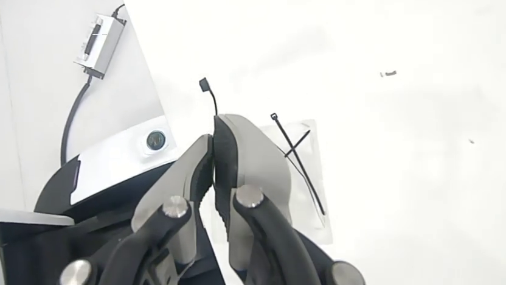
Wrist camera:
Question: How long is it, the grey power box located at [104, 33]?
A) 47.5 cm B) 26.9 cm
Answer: B) 26.9 cm

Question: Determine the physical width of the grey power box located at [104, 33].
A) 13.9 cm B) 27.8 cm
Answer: A) 13.9 cm

